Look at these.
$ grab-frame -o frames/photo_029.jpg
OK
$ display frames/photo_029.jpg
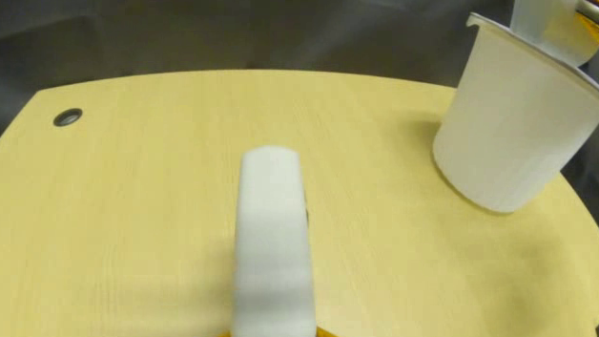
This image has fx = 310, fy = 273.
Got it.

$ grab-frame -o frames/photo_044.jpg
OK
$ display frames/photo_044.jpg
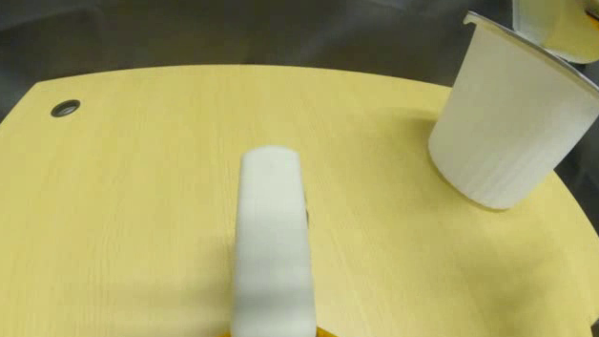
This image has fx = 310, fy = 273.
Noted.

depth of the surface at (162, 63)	55.5 centimeters
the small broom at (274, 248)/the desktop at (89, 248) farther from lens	the desktop
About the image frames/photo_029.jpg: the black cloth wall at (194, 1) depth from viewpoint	47.9 centimeters
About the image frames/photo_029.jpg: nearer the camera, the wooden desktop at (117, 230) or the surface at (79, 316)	the surface at (79, 316)
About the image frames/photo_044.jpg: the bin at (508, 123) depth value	30.4 centimeters
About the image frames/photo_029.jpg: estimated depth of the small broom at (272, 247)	12.6 centimeters
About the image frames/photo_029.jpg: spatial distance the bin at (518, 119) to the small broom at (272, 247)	33.4 centimeters
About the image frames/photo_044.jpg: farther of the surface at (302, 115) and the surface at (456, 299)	the surface at (302, 115)
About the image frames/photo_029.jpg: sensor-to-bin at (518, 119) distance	28.9 centimeters
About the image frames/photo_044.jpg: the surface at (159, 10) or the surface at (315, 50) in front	the surface at (159, 10)
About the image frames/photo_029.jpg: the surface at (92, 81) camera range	52.6 centimeters
